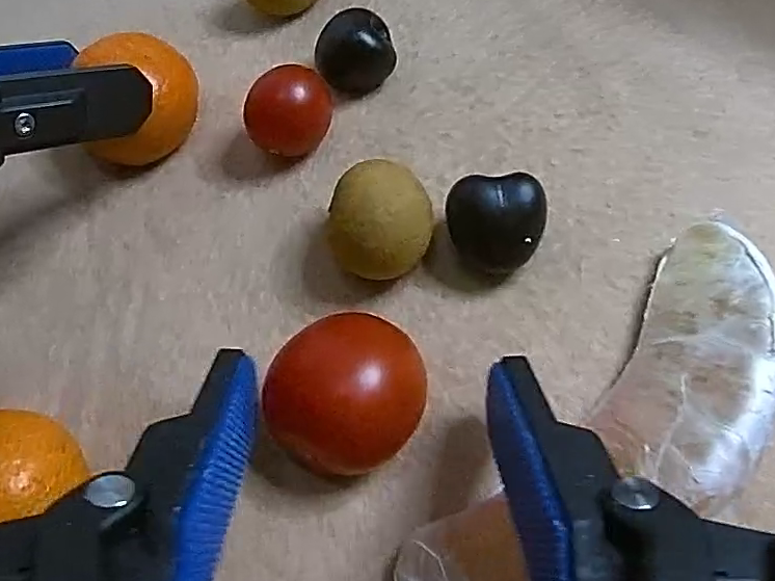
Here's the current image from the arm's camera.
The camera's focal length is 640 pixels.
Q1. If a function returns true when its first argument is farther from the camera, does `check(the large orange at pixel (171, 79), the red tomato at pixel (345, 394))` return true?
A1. yes

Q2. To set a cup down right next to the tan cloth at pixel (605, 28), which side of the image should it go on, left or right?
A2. right

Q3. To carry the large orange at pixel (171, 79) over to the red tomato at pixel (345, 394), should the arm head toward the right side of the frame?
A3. yes

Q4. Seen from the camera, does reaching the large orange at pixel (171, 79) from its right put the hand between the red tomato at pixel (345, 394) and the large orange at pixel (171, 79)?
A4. yes

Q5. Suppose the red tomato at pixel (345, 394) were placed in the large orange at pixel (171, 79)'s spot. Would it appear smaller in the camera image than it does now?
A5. yes

